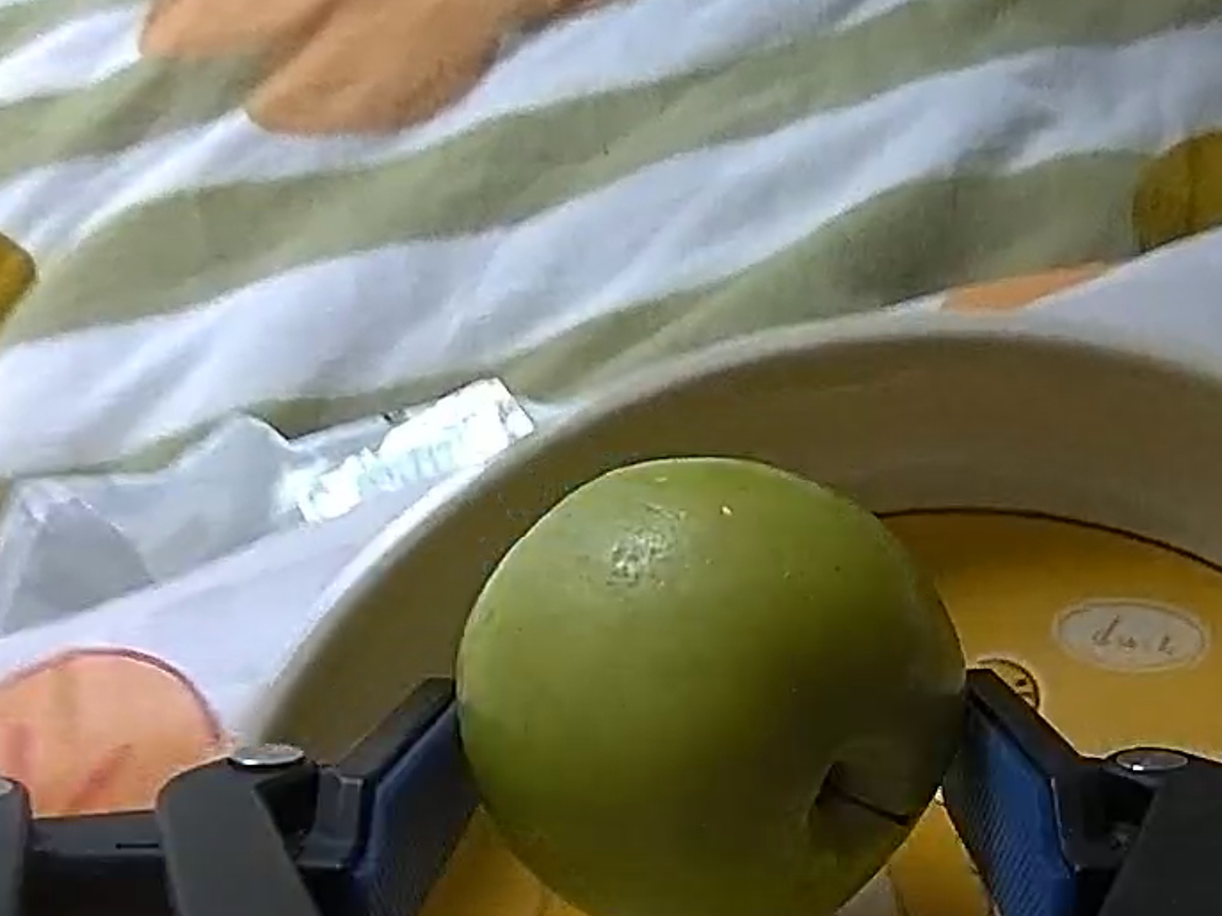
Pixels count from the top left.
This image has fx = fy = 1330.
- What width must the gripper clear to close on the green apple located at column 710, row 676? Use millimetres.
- 49 mm or so.
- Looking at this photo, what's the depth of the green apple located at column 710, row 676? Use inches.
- 4.6 in or so.
